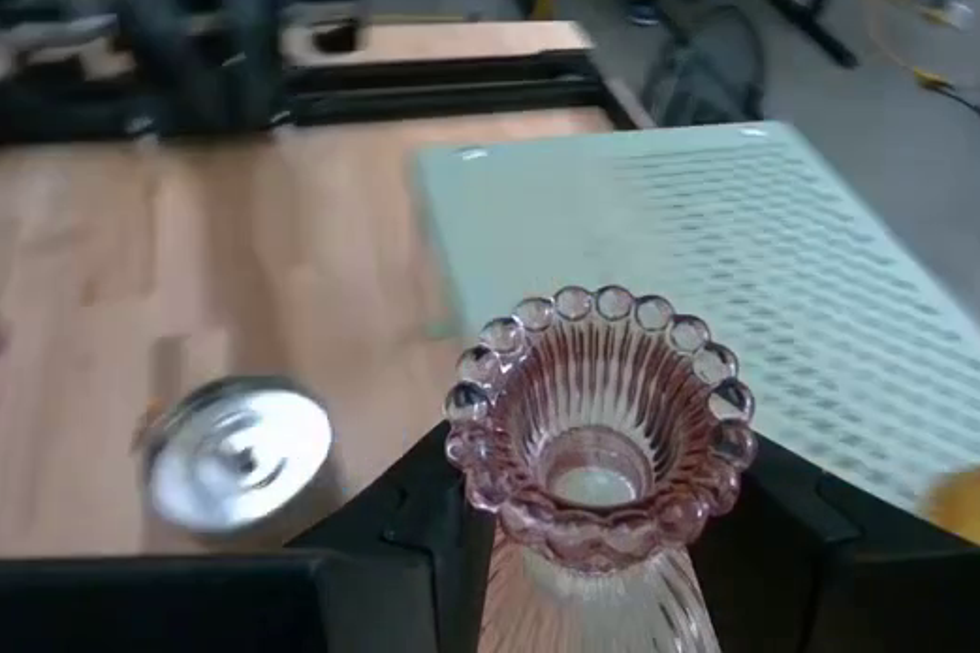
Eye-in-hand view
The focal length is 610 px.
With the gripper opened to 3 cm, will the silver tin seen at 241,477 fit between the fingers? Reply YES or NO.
NO.
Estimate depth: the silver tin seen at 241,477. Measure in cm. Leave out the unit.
25.2
